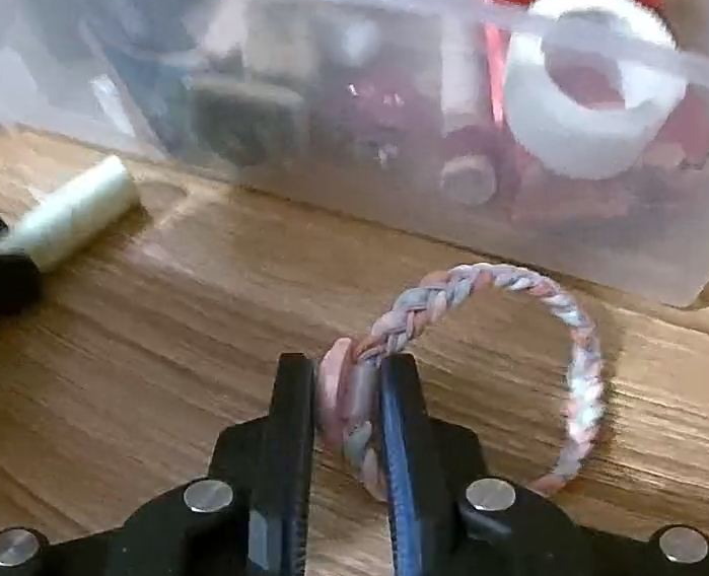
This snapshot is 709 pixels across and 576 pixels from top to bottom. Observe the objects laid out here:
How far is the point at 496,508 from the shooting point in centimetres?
7.8

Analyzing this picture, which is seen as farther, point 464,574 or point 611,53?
point 611,53

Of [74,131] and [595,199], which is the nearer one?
[595,199]

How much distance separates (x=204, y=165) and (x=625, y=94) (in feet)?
0.401

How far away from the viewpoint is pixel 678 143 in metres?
0.107

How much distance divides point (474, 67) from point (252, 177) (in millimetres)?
83

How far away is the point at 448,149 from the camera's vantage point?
135 mm

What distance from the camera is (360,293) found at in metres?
0.159

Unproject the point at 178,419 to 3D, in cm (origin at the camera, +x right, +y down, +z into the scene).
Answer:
(-4.1, 3.2, 14.2)

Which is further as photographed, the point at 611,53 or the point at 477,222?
the point at 477,222

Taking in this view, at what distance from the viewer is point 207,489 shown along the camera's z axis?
0.081 metres

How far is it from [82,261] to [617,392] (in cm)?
14.8

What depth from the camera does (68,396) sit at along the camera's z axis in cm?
14.6

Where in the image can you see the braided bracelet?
(563,350)

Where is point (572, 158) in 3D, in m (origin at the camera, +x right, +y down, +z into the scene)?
(0.045, -0.026, 0.123)

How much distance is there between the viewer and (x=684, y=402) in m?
0.135

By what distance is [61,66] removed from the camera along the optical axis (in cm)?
16.2

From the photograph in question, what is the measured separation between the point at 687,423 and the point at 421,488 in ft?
0.282
